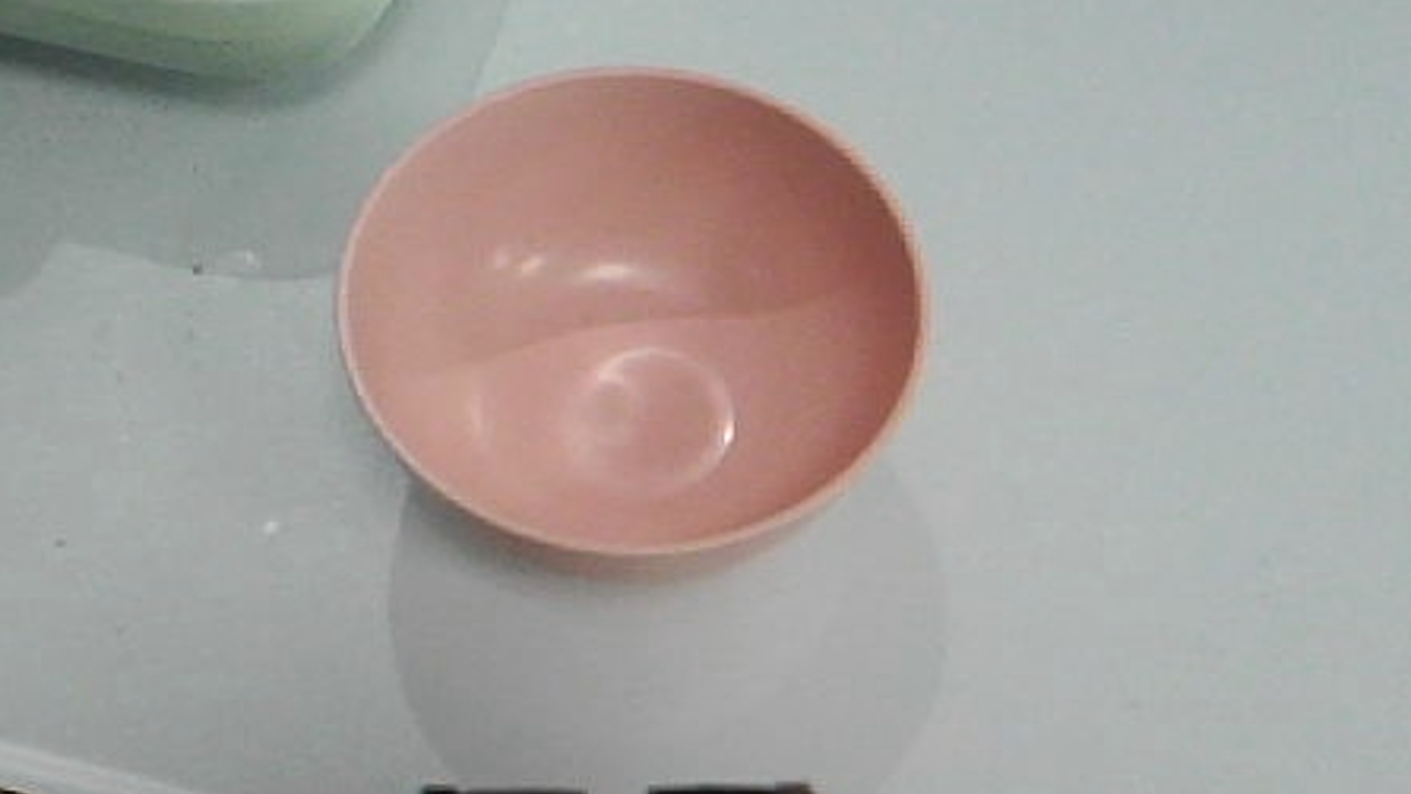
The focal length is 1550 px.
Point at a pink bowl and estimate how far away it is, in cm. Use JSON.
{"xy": [631, 292], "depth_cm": 41.4}
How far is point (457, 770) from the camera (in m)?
0.36
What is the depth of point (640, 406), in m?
0.41
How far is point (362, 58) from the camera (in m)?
0.47
